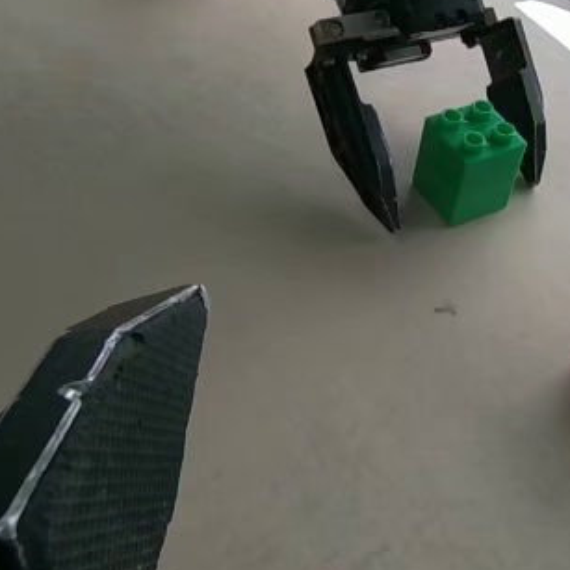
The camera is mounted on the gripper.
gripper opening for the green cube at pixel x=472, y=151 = 50 millimeters
